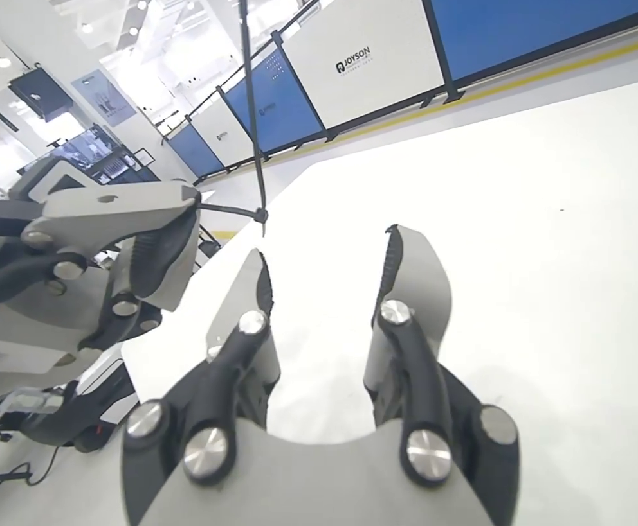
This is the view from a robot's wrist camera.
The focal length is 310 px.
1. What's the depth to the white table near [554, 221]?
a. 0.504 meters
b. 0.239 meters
b
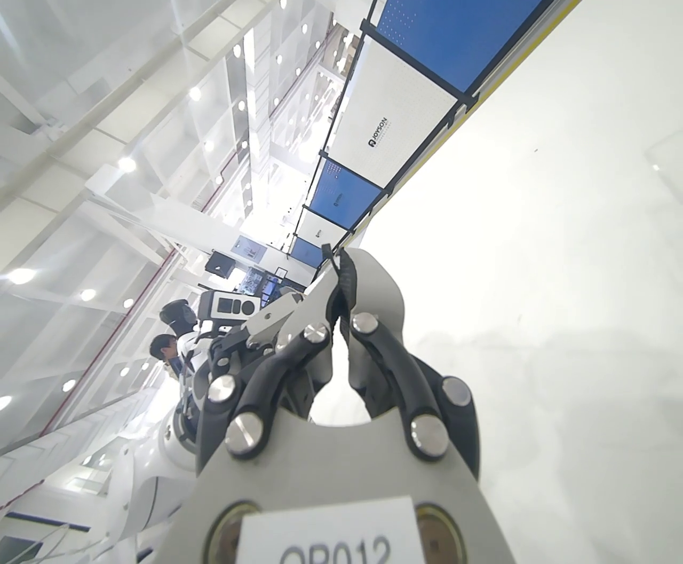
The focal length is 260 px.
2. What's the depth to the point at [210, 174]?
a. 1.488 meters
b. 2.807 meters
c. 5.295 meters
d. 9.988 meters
c
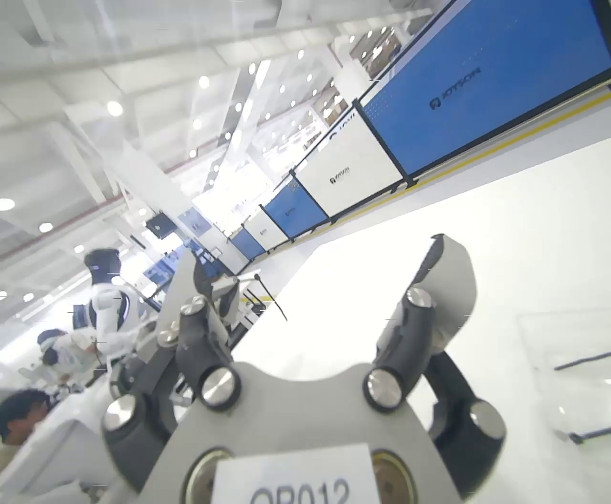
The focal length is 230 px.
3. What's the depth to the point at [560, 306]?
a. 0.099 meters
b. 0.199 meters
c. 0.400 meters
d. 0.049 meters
b
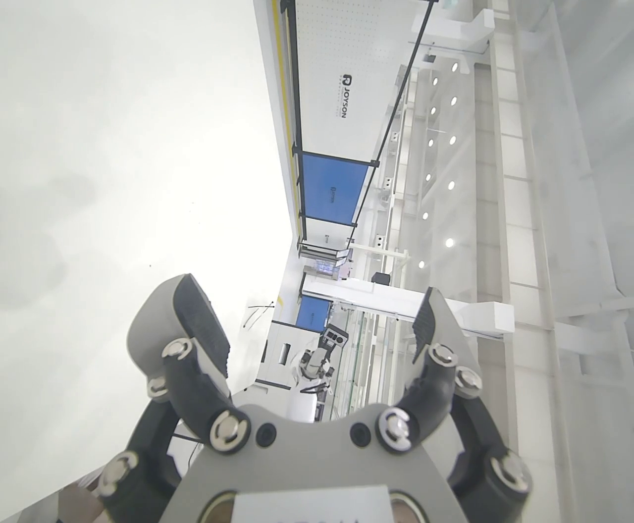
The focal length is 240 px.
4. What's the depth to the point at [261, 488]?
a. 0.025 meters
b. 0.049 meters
b
